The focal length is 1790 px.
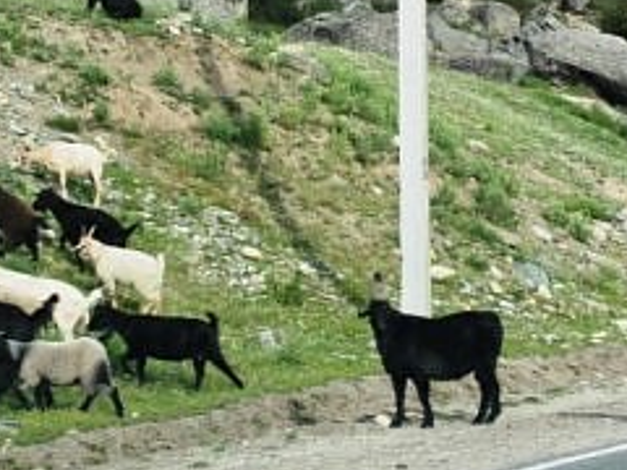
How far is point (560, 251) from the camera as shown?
2679 cm

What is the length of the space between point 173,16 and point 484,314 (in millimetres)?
14045

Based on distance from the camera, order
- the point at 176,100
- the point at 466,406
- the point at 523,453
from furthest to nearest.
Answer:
the point at 176,100 → the point at 466,406 → the point at 523,453

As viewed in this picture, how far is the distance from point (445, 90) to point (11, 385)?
20.9 m

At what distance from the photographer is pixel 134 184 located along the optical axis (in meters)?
22.9

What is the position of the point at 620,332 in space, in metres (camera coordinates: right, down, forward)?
(4.00, 1.27, 23.39)

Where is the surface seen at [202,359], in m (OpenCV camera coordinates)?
(-1.04, 1.16, 16.80)

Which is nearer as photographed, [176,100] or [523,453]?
[523,453]

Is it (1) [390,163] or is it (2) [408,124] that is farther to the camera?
(1) [390,163]

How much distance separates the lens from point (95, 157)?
849 inches

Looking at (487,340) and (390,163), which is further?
(390,163)

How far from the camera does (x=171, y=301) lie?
19938 mm

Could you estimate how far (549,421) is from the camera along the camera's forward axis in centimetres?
1668

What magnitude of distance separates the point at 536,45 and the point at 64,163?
25.3 metres

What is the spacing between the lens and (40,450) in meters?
13.8

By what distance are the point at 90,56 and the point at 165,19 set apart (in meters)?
2.78

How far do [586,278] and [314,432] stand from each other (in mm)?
10920

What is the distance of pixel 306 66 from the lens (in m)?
29.3

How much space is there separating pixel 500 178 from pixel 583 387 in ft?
28.9

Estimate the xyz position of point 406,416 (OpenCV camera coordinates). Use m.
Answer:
(0.88, 1.71, 17.01)

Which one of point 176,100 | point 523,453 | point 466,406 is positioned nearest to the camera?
point 523,453

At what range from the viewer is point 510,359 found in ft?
67.4

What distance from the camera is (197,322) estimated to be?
54.5ft
